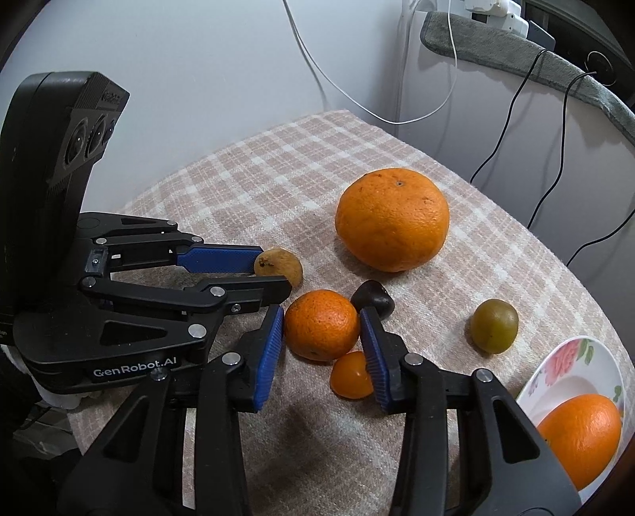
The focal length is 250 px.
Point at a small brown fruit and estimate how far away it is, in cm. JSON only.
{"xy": [274, 262], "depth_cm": 14.4}
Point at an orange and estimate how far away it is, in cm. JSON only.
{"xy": [393, 215], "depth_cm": 12.6}
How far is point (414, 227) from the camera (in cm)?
12.4
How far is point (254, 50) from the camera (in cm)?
21.1
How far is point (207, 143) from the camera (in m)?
0.261
